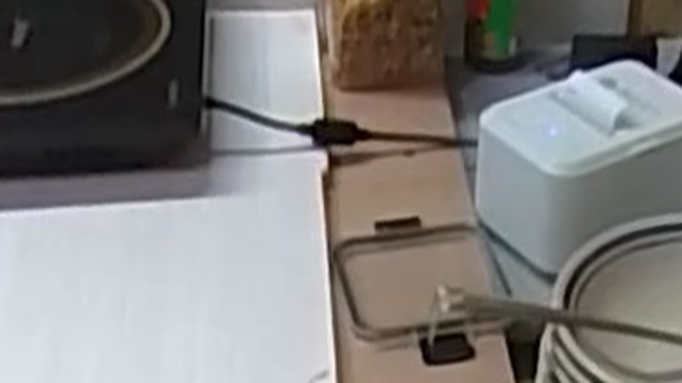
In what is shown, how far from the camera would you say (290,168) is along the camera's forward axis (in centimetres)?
102.0

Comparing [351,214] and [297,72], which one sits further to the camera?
[297,72]

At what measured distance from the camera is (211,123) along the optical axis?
1.00 meters

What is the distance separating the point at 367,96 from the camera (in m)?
1.09

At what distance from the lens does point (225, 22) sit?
119.7 cm

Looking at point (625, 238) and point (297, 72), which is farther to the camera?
point (297, 72)

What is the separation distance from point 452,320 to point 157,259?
8.08 inches

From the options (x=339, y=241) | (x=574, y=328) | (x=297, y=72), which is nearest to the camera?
(x=574, y=328)

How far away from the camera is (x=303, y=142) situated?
1.02 metres

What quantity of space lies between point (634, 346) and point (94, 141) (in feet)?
1.34

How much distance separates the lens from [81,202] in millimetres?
974

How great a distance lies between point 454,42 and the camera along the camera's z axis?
109.2 cm

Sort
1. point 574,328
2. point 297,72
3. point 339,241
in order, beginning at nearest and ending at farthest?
point 574,328, point 339,241, point 297,72

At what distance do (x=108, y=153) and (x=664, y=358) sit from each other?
0.41m

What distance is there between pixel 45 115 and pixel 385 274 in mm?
264

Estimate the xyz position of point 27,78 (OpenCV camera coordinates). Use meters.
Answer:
(-0.214, -0.078, 0.975)

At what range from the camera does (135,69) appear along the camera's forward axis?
99.7cm

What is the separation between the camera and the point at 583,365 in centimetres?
75.3

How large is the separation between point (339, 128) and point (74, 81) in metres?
0.19

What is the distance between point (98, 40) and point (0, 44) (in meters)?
0.07

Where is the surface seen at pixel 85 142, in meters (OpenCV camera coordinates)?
(-0.175, -0.033, 0.974)

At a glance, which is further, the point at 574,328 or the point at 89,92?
the point at 89,92

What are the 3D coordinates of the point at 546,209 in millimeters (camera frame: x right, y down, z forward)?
(144, 13, 969)
